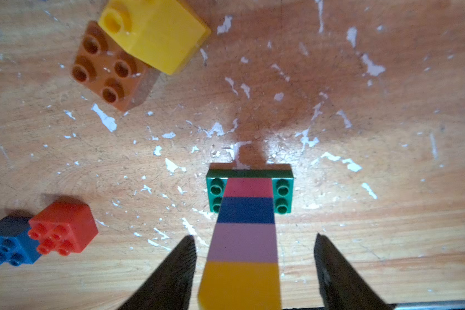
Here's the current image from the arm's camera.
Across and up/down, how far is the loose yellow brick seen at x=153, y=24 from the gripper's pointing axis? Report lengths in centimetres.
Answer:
You'd move 4.4 cm left and 9.3 cm up.
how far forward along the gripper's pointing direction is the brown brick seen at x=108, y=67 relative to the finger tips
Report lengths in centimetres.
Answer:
It's 4.0 cm.
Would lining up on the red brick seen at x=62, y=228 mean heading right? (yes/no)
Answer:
no
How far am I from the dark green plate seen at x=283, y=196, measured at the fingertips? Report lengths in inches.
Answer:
approx 1.9 in
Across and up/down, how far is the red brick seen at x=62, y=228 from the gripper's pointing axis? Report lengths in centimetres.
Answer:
It's 14.9 cm left and 3.6 cm down.
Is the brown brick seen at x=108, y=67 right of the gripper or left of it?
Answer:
Left, that's it.
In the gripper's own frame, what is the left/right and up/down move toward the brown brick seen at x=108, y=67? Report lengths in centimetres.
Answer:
Move 7.5 cm left and 7.5 cm up.
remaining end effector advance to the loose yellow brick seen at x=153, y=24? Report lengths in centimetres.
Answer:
3.3 cm ahead.
